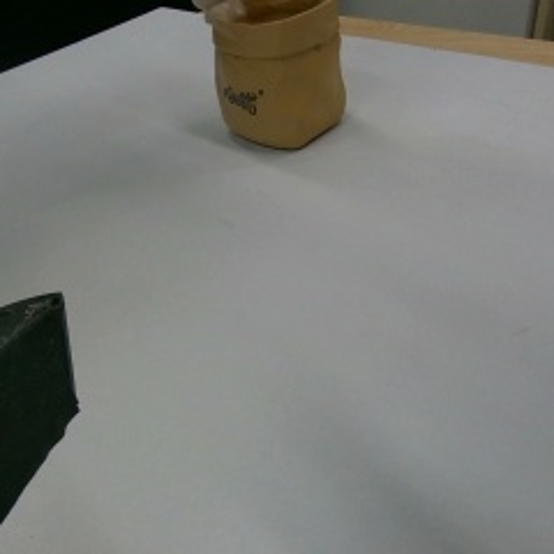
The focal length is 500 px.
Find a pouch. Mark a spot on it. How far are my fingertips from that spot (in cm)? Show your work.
Where the fingertips would meet: pixel (308, 306), depth ≈ 11.2 cm
Pouch: pixel (278, 79), depth ≈ 28.4 cm
Ahead = object depth - fingertip depth = 28.4 - 11.2 = 17.2 cm
Right of the fingertips ≈ -0.4 cm
Down from the fingertips ≈ -11.8 cm
Distance = √(ahead² + right² + down²) = √(17.2² + (-0.4)² + (-11.8)²) = 20.9 cm
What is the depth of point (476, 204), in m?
0.245
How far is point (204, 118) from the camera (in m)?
0.372
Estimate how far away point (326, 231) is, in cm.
24.9
